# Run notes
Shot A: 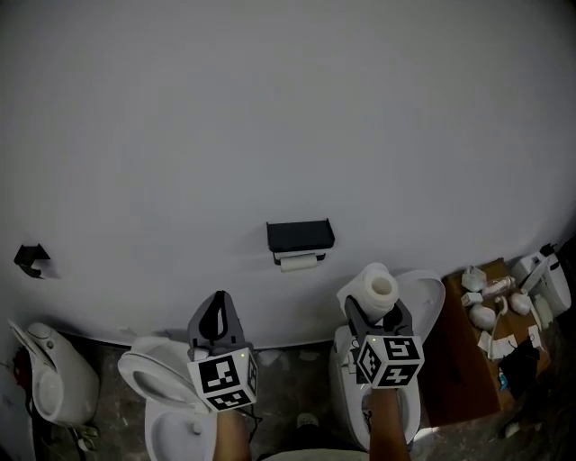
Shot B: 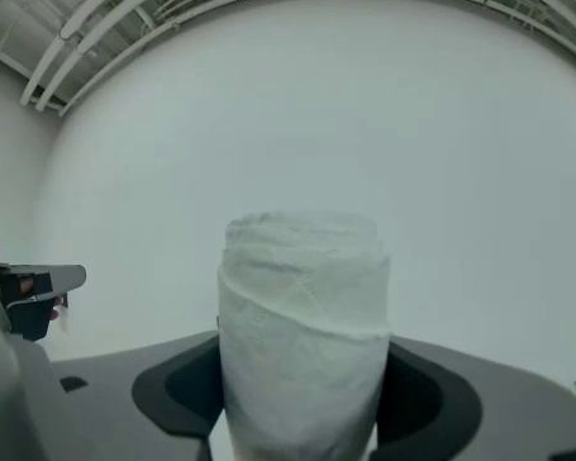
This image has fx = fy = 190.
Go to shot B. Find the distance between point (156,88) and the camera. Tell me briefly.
Depth: 0.665 metres.
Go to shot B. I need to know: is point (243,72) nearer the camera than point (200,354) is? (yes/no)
No.
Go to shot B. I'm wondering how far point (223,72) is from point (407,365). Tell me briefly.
Around 0.865 metres.
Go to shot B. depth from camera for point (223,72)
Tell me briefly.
Close to 0.575 metres.
